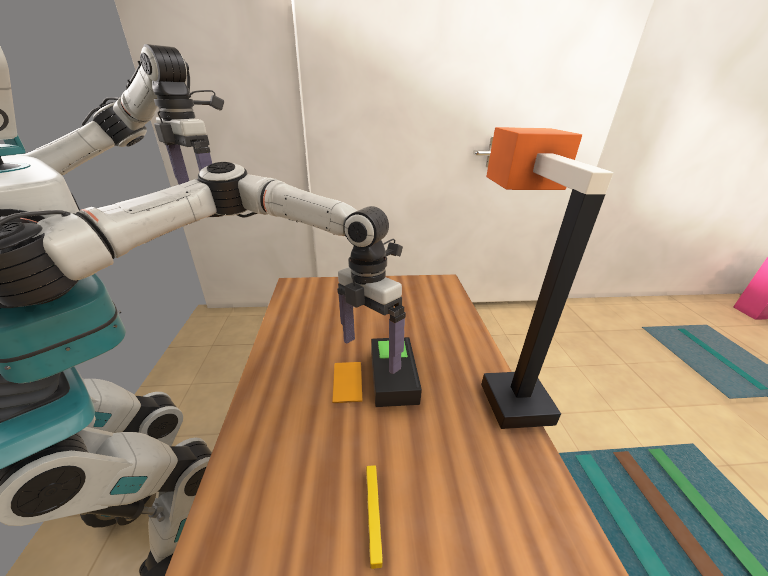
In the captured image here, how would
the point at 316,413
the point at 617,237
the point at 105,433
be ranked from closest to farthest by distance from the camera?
the point at 316,413 < the point at 105,433 < the point at 617,237

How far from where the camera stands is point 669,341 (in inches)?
81.52

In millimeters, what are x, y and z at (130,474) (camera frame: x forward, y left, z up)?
(721, 556, -409)

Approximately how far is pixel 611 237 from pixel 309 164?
205.4cm

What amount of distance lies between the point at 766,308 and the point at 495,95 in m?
2.421

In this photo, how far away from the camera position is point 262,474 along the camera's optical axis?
1.744 feet

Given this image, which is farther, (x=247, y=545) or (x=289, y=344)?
(x=289, y=344)

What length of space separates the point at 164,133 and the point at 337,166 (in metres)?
1.216

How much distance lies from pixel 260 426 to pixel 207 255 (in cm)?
177.7

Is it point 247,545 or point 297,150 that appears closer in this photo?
point 247,545

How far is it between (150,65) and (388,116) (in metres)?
1.282

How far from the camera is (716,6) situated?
1.638 m

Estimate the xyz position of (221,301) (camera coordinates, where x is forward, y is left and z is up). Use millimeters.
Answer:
(2255, 1115, -93)

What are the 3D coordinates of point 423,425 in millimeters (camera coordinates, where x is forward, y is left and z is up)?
(617, -74, -258)

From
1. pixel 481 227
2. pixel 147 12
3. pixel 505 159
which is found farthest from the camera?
pixel 481 227

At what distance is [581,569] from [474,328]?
51.5cm

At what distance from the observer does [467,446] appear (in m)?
0.583

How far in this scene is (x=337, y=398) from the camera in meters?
0.659

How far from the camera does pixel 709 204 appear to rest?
2.197 m

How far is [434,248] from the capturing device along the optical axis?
2122mm

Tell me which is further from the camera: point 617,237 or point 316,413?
point 617,237

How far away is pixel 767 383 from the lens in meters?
1.782

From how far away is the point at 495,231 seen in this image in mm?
2097
